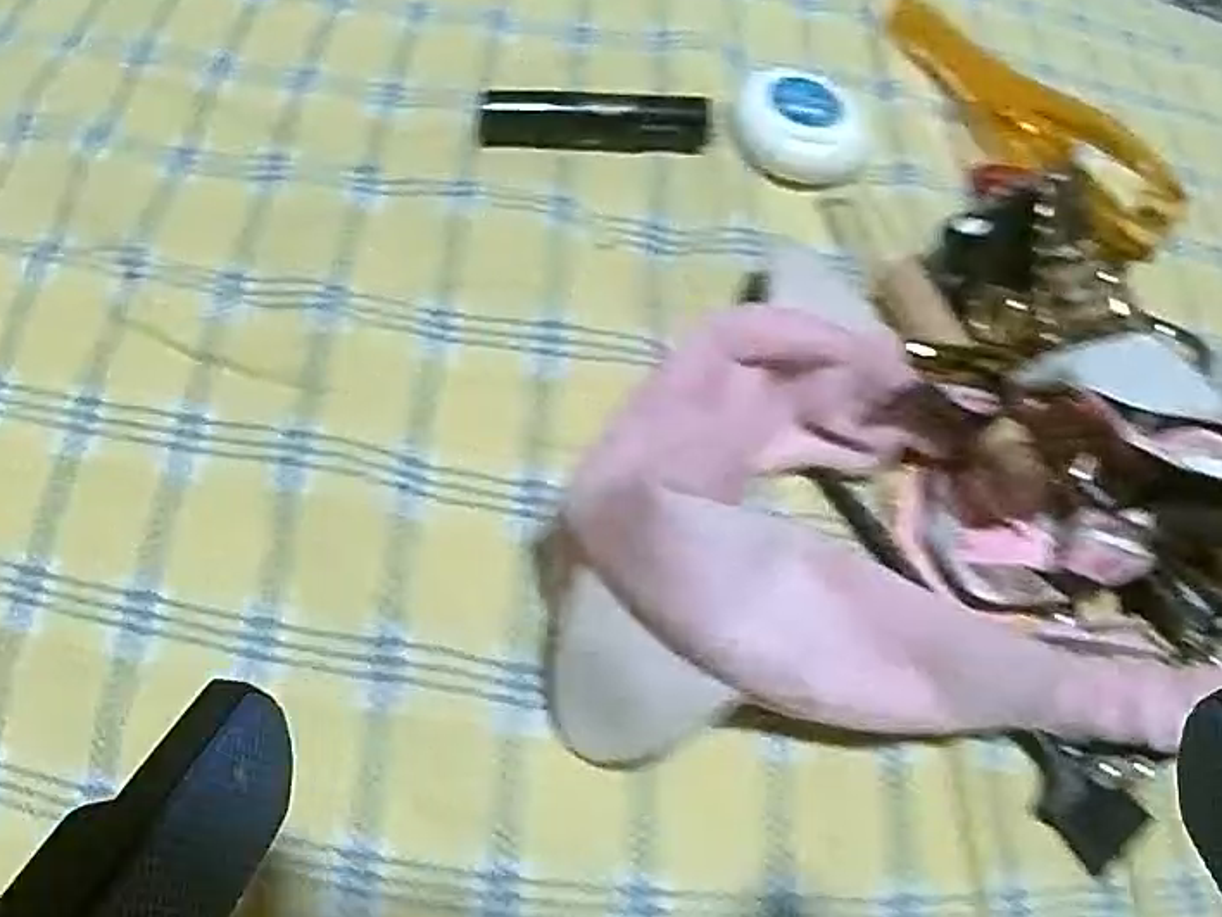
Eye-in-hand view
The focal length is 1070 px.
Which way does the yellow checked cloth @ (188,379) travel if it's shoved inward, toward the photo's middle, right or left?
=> right
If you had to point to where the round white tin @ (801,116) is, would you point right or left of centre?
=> right
